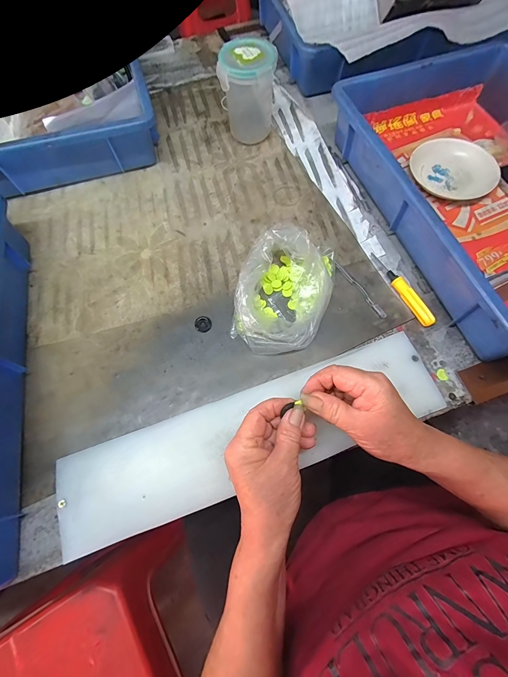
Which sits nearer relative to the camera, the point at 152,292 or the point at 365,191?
the point at 152,292

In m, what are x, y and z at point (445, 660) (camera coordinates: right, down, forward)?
(0.109, 0.184, 0.170)

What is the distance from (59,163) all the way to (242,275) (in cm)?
31.3

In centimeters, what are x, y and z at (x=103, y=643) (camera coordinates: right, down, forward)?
(-19.4, 39.2, 38.2)

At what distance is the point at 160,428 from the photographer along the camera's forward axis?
0.319 metres

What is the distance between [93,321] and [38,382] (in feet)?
0.299

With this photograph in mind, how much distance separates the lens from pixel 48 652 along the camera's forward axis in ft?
1.251

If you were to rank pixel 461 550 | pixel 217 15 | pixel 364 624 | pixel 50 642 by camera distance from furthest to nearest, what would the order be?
1. pixel 217 15
2. pixel 50 642
3. pixel 461 550
4. pixel 364 624

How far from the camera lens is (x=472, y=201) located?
0.406m

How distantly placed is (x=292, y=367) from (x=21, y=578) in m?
0.326

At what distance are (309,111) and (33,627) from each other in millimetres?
852

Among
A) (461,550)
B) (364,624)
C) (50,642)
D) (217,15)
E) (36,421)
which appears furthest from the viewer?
(217,15)

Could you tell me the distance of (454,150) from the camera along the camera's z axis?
1.424ft

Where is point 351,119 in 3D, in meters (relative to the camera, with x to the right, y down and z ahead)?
(0.128, -0.289, 0.391)

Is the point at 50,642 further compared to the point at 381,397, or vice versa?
the point at 50,642

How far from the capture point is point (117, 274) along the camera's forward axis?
0.397 metres

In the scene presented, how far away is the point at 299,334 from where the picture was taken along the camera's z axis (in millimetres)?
345

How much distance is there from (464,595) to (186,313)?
349 mm

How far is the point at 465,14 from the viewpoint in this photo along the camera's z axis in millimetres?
448

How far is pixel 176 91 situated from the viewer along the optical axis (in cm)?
51.8

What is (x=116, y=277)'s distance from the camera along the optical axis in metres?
0.396

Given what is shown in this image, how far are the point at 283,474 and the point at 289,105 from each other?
0.566m

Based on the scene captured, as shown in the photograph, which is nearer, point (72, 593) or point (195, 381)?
point (195, 381)
